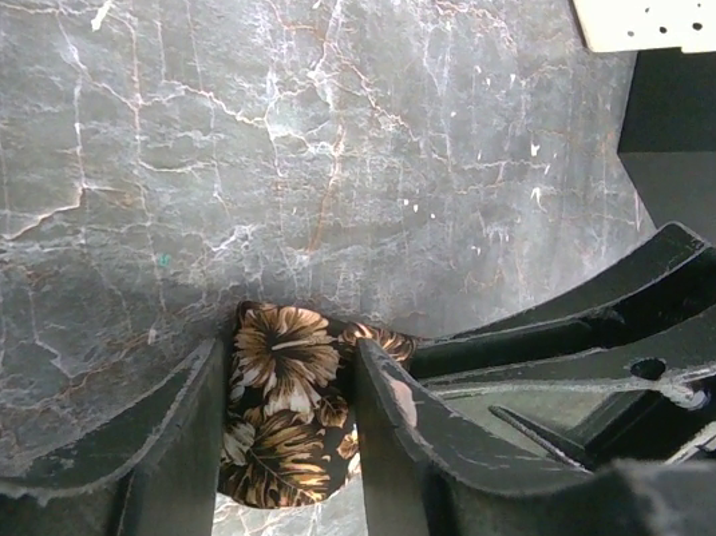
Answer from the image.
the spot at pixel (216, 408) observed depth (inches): 4.6
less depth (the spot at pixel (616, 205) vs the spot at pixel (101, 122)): spot at pixel (101, 122)
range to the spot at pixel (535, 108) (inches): 12.2
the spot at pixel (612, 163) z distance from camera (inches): 17.0
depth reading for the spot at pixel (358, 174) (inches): 7.7
